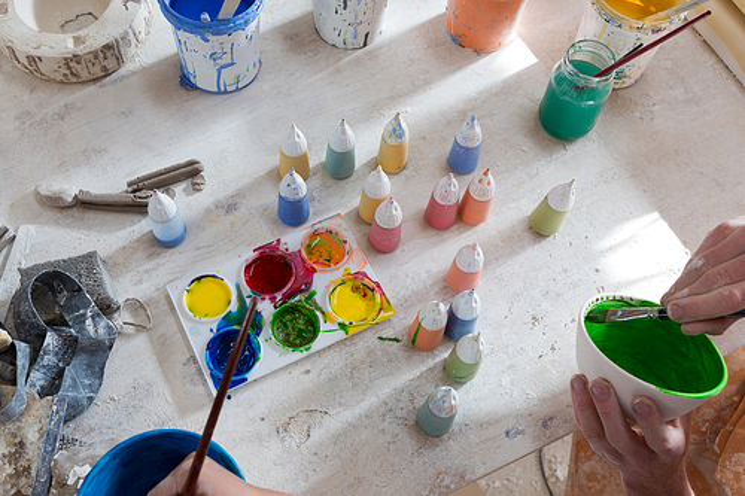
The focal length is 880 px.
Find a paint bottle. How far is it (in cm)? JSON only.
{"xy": [394, 146], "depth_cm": 87.5}
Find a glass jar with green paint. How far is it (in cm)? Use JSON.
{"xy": [577, 91], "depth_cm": 90.2}
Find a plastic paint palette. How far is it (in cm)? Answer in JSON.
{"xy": [283, 304], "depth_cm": 82.1}
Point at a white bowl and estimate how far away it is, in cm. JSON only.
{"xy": [651, 361], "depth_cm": 75.5}
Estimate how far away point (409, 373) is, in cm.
79.7
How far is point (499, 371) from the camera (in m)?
0.805
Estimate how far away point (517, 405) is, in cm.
79.0
